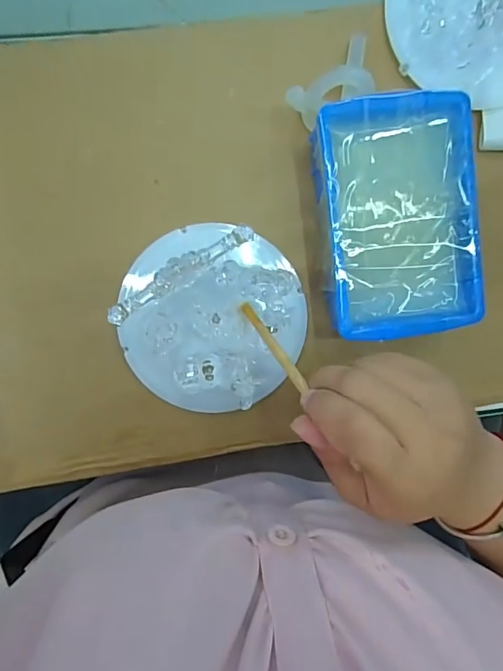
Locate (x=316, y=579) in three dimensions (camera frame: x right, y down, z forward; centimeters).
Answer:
(3.2, 11.9, 22.1)

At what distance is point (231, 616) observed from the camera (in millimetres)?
199

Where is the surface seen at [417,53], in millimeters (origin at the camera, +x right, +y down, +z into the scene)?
(115, -195, 315)

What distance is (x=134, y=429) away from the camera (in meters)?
0.331

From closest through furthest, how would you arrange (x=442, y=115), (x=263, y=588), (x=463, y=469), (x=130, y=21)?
(x=463, y=469), (x=263, y=588), (x=442, y=115), (x=130, y=21)

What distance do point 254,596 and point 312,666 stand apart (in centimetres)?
3.7

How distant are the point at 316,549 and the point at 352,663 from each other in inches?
2.02

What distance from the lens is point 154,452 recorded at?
1.097ft

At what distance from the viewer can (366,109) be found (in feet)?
0.892

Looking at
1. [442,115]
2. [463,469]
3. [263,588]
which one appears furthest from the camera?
[442,115]

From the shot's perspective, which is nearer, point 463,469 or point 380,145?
point 463,469

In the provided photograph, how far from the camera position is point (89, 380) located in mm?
329

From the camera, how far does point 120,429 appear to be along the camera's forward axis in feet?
1.086

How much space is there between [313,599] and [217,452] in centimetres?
13.9

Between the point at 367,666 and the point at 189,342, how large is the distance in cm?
20.3

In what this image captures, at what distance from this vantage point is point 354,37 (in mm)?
312

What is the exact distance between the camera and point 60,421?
0.325 metres

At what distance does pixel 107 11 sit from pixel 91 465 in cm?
31.3

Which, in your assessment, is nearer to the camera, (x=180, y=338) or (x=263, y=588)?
(x=263, y=588)

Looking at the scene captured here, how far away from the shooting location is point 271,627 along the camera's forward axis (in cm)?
20.2

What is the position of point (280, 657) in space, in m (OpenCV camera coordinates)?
(0.012, 0.135, 0.191)

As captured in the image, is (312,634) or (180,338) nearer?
(312,634)

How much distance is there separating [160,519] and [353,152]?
23.7 cm
